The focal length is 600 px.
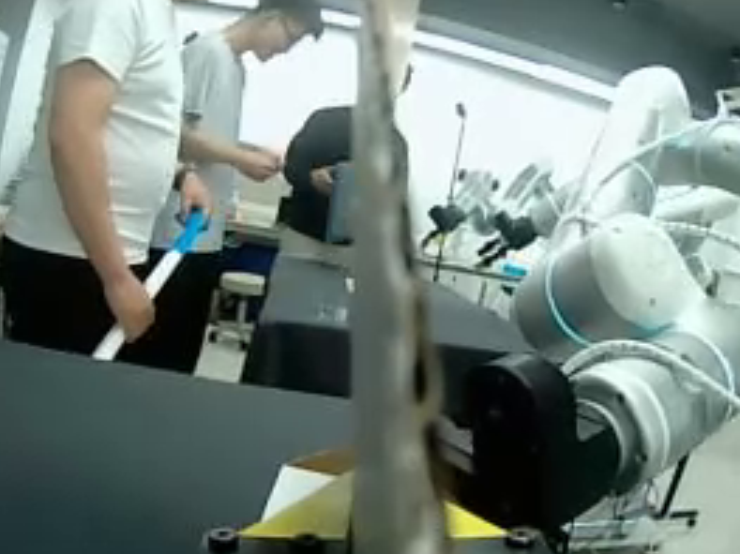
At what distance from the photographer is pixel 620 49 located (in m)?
4.674

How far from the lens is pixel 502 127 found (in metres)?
4.926

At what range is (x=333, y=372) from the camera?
3.954 feet

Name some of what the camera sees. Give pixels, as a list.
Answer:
- panel (395, 282)

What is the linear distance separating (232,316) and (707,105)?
15.554 feet

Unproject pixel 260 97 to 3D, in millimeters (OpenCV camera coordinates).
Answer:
(-912, -1499, 4720)

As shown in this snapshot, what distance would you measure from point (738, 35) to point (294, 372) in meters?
5.223

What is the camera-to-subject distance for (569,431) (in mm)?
327

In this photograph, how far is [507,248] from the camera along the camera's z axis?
1579 mm

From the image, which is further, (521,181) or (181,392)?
(521,181)

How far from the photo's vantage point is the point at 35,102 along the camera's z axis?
412.1cm

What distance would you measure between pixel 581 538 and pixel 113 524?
167.6 cm

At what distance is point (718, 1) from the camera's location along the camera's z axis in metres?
3.844

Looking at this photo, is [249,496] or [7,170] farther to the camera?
[7,170]

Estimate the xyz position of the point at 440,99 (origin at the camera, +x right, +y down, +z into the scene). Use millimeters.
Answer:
(592, -1489, 4805)

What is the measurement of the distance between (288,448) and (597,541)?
1524mm

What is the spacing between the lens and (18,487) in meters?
0.394

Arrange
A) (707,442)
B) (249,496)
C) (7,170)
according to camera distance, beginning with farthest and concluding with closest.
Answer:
(7,170) → (707,442) → (249,496)
